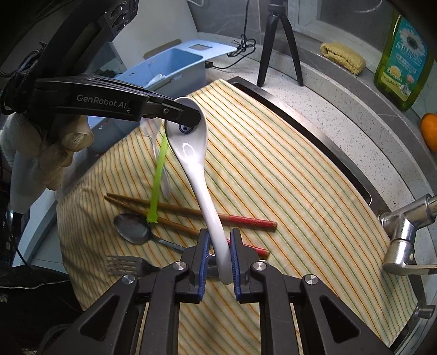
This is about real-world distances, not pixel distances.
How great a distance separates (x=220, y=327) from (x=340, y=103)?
1.296 ft

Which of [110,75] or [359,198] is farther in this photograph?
[110,75]

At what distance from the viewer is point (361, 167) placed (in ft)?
0.65

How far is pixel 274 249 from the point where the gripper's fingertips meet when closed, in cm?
5.8

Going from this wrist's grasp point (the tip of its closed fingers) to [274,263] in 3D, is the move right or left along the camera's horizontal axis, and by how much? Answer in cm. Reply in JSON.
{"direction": "right", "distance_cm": 5.1}

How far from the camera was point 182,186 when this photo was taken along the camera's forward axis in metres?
0.19

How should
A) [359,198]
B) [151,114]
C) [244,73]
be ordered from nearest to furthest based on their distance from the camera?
[151,114] → [359,198] → [244,73]

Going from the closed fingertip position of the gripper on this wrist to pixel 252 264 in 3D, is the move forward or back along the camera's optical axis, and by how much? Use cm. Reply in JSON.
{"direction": "back", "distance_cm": 5.0}

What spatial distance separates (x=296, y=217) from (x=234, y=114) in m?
0.16

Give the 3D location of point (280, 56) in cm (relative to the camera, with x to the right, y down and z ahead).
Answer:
(13.7, -29.8, 27.0)

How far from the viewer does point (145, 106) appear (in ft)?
0.32

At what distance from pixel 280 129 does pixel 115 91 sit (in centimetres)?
18.7

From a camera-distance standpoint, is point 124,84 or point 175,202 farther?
point 175,202

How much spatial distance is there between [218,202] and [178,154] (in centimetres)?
6.4

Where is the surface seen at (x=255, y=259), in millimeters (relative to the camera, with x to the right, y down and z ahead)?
(20, 38, 87)

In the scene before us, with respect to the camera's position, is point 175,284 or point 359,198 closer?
point 175,284

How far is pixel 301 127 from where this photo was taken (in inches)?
9.28

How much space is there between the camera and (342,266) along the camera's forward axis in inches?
4.96

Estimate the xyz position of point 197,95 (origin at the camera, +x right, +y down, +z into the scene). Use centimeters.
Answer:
(-3.6, -15.3, 24.2)

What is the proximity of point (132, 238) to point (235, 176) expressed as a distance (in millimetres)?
137

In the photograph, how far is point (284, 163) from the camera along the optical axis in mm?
181

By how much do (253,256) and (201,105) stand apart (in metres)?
0.22

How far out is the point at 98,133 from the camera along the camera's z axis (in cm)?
21.3

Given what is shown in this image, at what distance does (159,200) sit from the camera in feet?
0.61

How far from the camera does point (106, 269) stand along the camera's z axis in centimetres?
15.9

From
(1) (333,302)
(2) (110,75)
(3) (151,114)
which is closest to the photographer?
(1) (333,302)

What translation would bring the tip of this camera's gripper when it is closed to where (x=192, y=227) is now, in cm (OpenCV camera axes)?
(-2.8, 0.2, 4.0)
